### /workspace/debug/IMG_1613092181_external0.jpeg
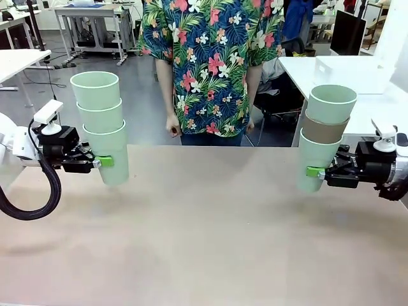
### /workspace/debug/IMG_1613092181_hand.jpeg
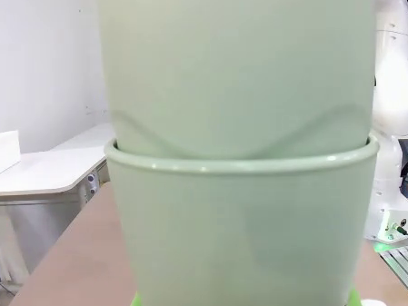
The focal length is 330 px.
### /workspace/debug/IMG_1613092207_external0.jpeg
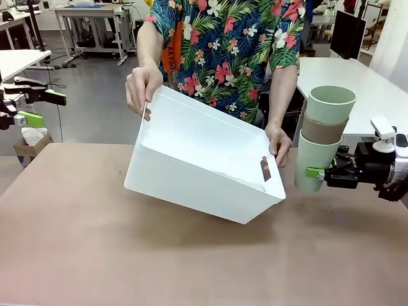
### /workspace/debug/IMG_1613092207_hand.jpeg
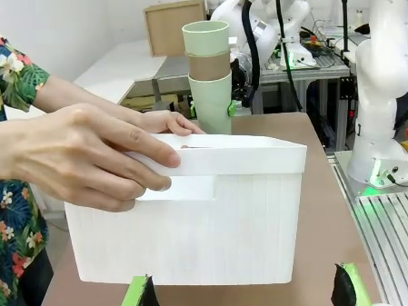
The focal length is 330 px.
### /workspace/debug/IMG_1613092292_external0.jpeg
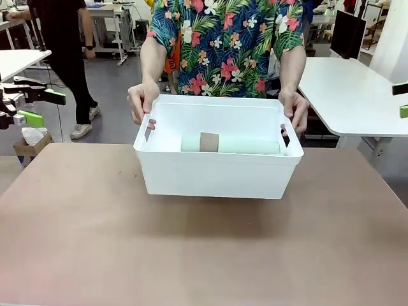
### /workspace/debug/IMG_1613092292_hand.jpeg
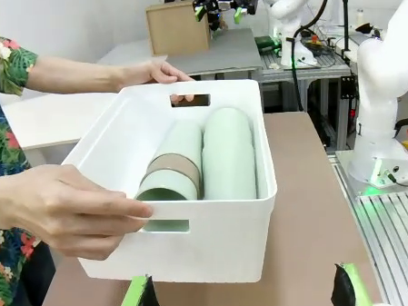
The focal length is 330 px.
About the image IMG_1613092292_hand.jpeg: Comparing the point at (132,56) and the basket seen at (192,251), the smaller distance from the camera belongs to the basket seen at (192,251).
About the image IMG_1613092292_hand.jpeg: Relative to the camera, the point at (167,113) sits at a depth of 634 mm.
